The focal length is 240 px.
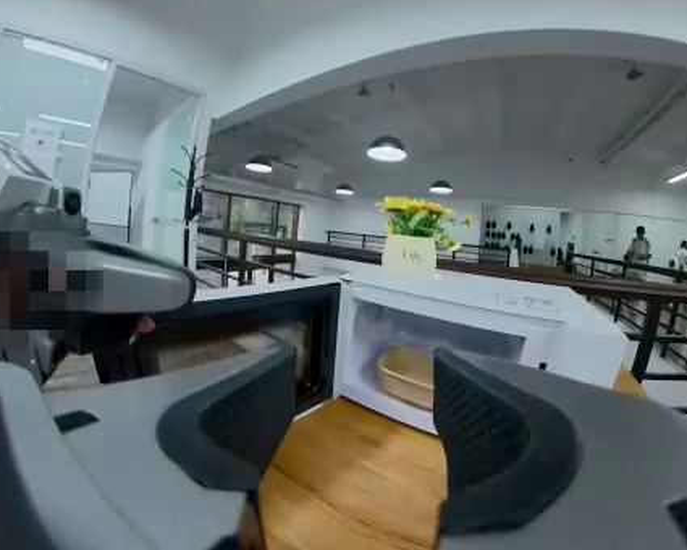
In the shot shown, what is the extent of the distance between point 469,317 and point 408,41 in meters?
1.457

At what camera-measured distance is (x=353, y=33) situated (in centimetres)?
112.1

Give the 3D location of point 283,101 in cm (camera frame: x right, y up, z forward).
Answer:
(-51.7, 139.4, 167.4)

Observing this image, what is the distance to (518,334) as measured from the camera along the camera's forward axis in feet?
0.904

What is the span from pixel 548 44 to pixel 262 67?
2.133 metres

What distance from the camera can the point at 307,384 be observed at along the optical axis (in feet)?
1.388

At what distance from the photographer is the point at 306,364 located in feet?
1.361

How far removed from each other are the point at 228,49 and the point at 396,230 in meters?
2.985

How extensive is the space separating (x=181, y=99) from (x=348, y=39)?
73.07 inches

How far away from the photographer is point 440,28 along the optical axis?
81.8 centimetres

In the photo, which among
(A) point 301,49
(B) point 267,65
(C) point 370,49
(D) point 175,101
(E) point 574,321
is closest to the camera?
(E) point 574,321

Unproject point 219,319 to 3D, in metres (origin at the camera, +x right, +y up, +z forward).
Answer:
(-0.148, -0.055, 0.280)

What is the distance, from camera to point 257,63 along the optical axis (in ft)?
5.518

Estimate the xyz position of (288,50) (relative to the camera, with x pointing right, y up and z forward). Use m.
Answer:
(-0.484, 1.756, 1.459)

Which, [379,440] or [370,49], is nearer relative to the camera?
[379,440]

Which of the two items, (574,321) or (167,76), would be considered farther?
(167,76)

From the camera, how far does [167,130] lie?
1982mm

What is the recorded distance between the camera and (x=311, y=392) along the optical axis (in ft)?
1.377

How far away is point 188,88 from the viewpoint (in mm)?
1741

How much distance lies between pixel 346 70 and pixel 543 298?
5.334 feet

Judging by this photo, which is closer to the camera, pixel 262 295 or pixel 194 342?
pixel 194 342

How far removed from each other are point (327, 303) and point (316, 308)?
0.82 inches

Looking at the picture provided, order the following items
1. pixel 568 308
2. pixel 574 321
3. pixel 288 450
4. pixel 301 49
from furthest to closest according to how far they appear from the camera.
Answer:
pixel 301 49
pixel 288 450
pixel 568 308
pixel 574 321
